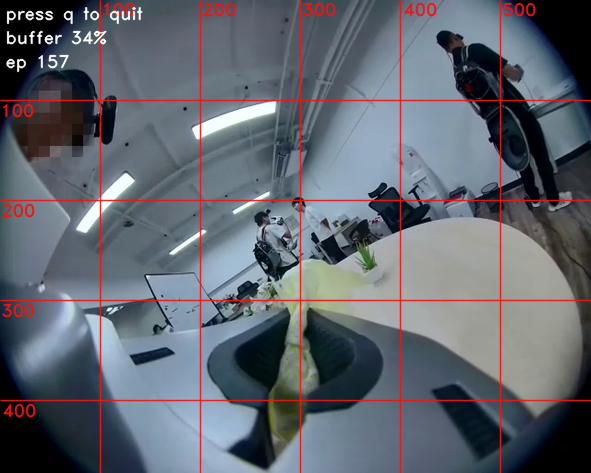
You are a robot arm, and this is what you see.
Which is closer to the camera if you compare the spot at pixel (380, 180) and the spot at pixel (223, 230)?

Depth-wise, of the spot at pixel (380, 180) and the spot at pixel (223, 230), the nearer is the spot at pixel (380, 180).

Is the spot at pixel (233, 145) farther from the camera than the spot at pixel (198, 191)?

No

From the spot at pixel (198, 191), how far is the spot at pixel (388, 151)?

From the spot at pixel (198, 191) to the spot at pixel (388, 151) it is 427 centimetres.

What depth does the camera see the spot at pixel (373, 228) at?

Seen from the camera, the spot at pixel (373, 228) lies at a depth of 277 centimetres.

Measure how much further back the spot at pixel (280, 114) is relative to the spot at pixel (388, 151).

Relative to the spot at pixel (388, 151), the spot at pixel (280, 114) is further back by 45 centimetres.

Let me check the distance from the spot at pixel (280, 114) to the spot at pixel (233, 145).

The straight-line distance between the spot at pixel (280, 114) and the spot at pixel (233, 145) is 122 centimetres.

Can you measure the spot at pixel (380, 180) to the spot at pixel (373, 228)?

As the crow flies, the spot at pixel (380, 180) to the spot at pixel (373, 228) is 100 centimetres.

